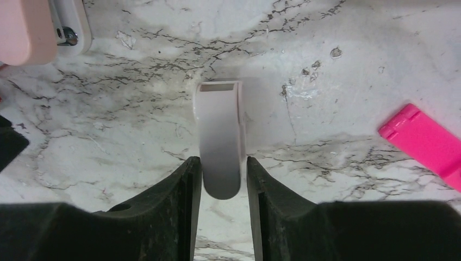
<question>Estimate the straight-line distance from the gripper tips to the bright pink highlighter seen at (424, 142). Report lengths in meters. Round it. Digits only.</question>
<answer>0.13</answer>
